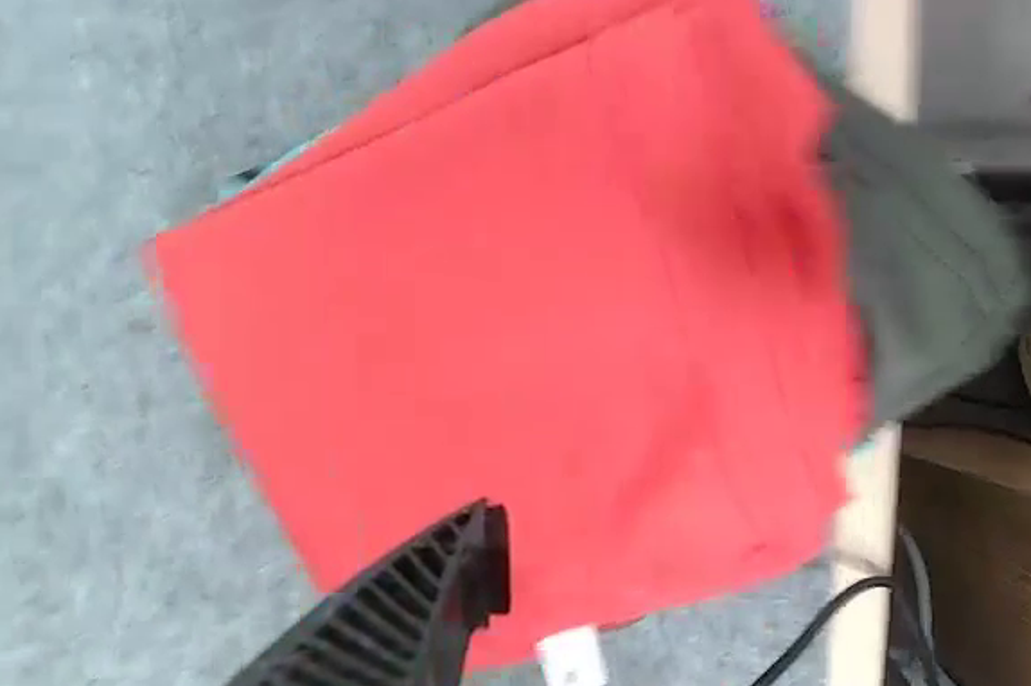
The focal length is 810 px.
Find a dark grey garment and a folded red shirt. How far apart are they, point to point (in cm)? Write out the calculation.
Dark grey garment: at (918, 266), depth ≈ 22.3 cm
Folded red shirt: at (541, 320), depth ≈ 22.2 cm
Gap across the image ≈ 10.4 cm
Depth gap = 22.3 - 22.2 = 0.1 cm
Straight-line distance = √(gap across the image² + depth gap²) = √(10.4² + 0.1²) = 10.4 cm
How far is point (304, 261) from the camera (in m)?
0.228
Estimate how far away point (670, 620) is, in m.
0.253
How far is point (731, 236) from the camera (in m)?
0.212
